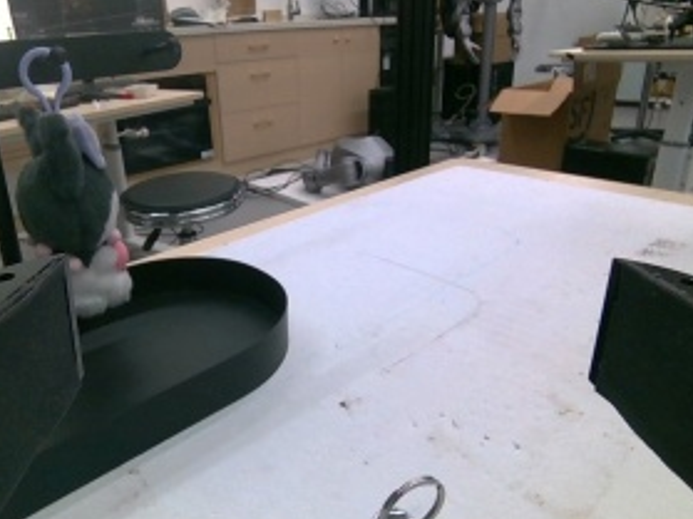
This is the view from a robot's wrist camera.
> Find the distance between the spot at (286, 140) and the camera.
I'd estimate 135.0 inches.
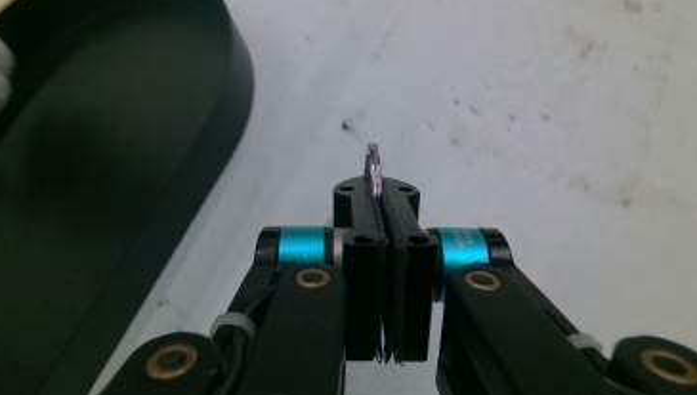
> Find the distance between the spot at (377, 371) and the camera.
I'd estimate 6.3 inches.
